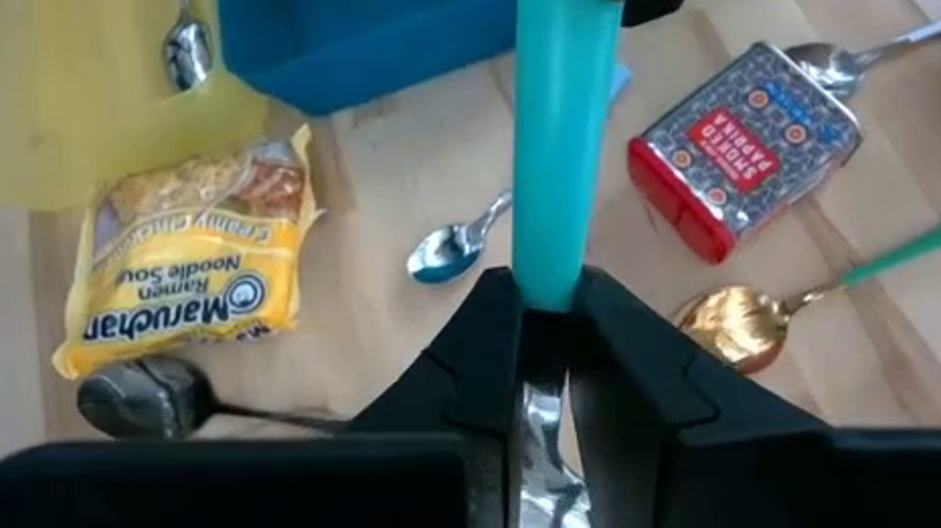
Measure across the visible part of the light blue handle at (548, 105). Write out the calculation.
Real span ≈ 1.2 cm
Edges: (514, 104), (607, 107)
Apparent span = √((607 - 514)² + (107 - 104)²) = 93 px
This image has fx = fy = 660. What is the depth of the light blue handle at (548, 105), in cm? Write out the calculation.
Depth = focal length × real span / apparent span = 660 × 1.2 / 93 = 8.5 cm
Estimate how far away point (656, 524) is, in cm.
6.7
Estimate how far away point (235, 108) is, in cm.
35.2
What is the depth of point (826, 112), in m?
0.282
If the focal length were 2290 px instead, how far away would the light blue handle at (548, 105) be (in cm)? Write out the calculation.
Depth = focal length × real span / apparent span = 2290 × 1.2 / 93 = 29.5 cm
